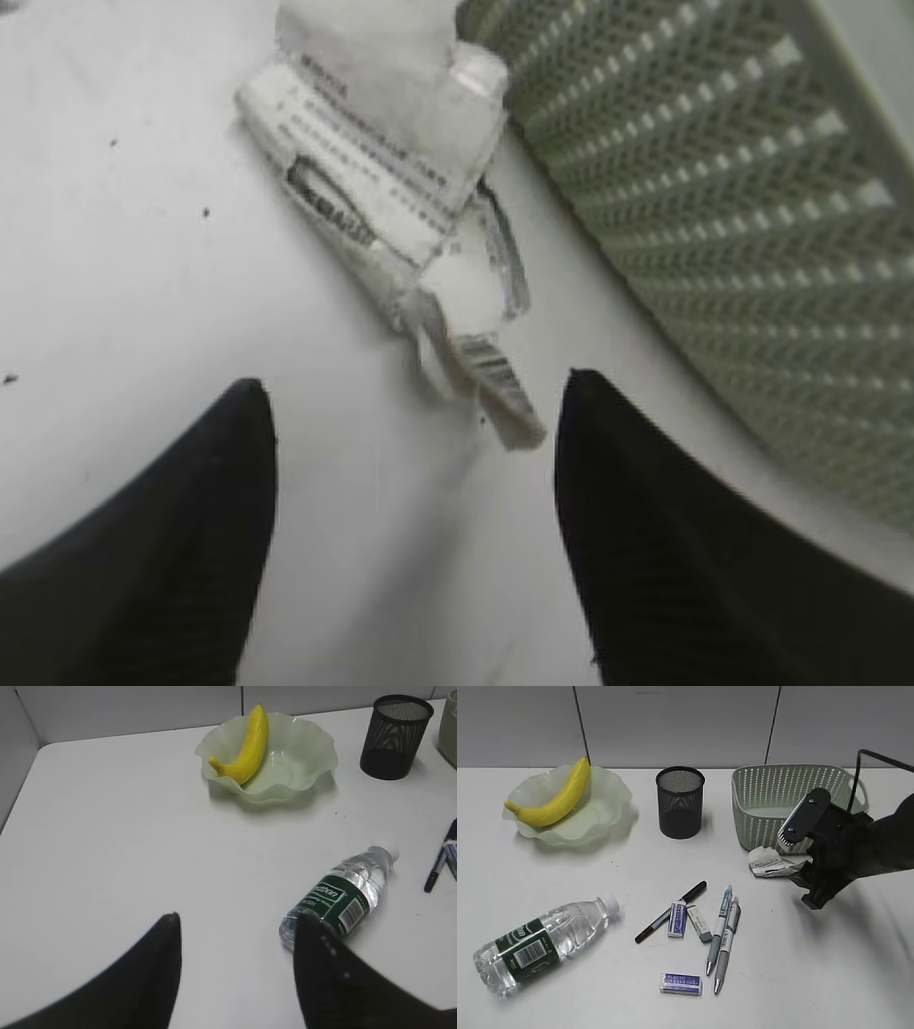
Is the fingertip distance to the crumpled waste paper at (386, 179) shorter than 8cm? yes
